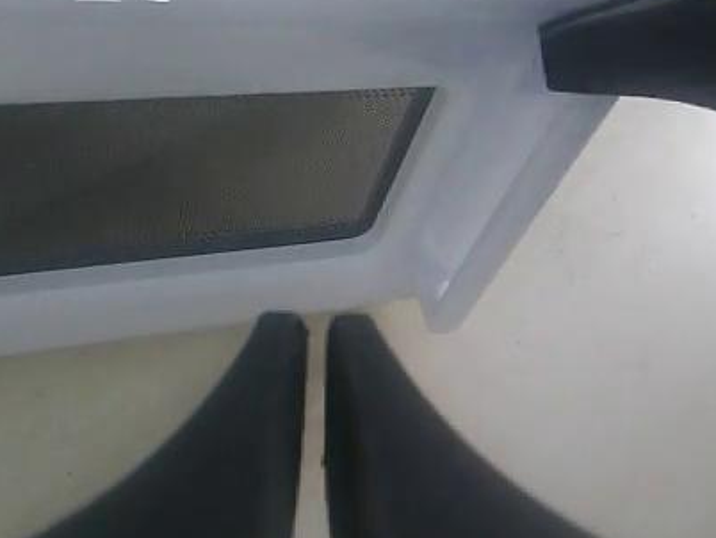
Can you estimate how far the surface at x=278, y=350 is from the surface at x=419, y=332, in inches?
17 inches
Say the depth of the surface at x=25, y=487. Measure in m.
0.43 meters
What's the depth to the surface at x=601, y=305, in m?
0.58 meters
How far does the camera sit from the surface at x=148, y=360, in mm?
475 millimeters
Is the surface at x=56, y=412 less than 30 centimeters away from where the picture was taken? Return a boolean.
false
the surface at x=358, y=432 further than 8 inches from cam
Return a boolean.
false
